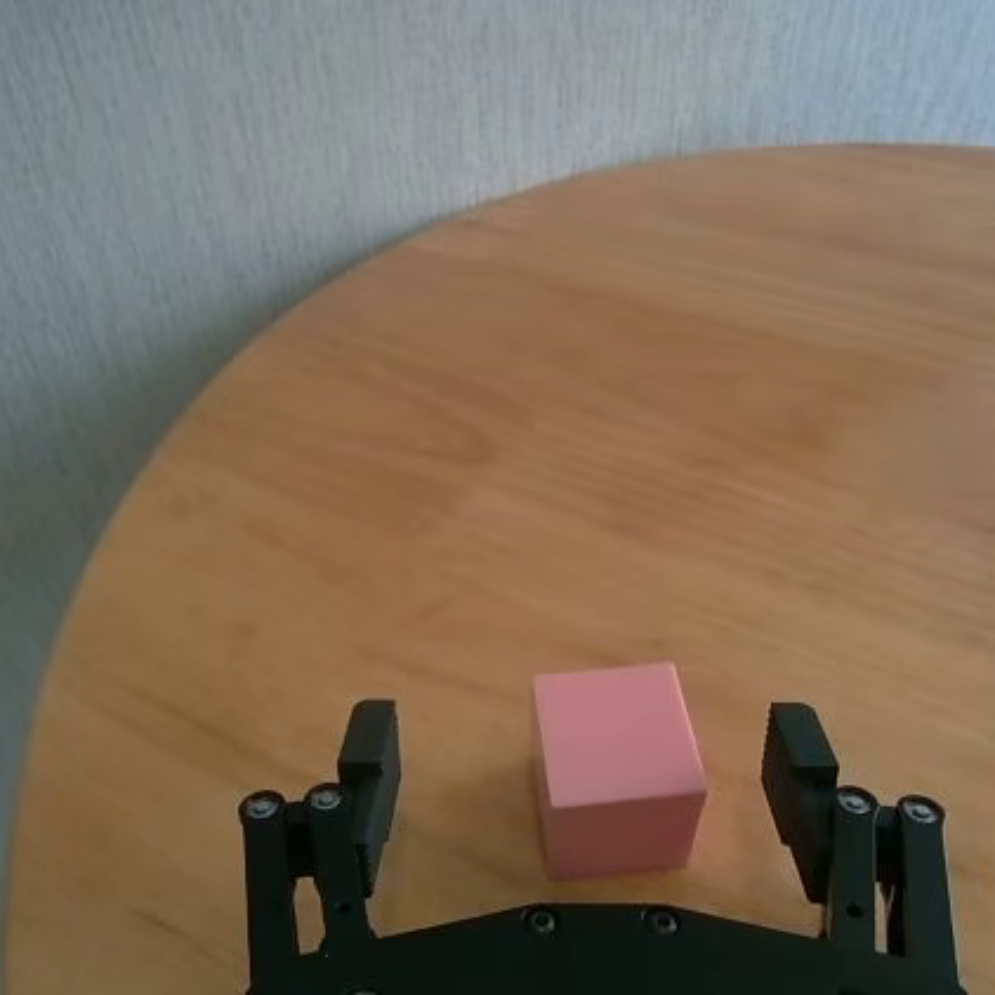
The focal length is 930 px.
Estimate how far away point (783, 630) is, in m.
0.239
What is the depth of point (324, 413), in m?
0.311
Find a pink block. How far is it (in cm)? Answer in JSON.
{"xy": [621, 786], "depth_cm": 17.3}
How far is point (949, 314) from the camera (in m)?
0.354
